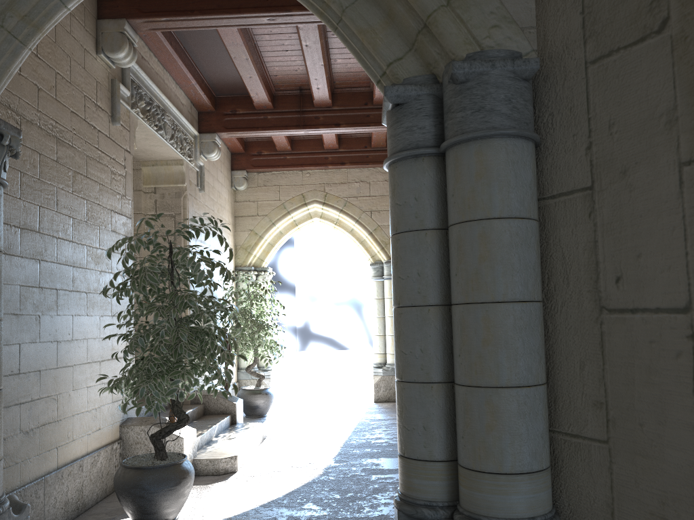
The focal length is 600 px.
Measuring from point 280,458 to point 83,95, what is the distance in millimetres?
2812

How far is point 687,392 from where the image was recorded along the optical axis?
1.38 m

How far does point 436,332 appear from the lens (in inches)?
71.1

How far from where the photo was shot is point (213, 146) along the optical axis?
5.98 meters

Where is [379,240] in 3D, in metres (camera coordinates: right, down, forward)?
(0.40, -0.59, 7.53)

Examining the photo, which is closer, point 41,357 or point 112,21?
point 41,357

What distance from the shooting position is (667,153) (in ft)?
4.67

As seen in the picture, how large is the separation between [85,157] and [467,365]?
110 inches

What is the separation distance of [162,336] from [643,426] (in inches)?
87.4

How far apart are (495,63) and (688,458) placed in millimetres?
1123

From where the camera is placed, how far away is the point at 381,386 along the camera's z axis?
7401 mm

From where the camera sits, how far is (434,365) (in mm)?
1802

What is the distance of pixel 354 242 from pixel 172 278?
4659mm

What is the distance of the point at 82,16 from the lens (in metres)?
3.54

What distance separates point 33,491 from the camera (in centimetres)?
283

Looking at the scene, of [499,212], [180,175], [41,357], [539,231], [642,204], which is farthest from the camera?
[180,175]

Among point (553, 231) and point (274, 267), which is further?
point (274, 267)

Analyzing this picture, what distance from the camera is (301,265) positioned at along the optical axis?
30.9 feet

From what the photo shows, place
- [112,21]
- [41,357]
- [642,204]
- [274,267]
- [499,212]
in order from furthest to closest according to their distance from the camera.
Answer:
[274,267]
[112,21]
[41,357]
[499,212]
[642,204]

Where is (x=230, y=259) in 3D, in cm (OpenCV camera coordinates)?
(-62, -15, 322)

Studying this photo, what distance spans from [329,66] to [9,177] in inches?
132

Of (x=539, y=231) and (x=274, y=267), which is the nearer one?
(x=539, y=231)

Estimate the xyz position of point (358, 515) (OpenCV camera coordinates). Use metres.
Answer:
(0.06, 1.19, 3.13)
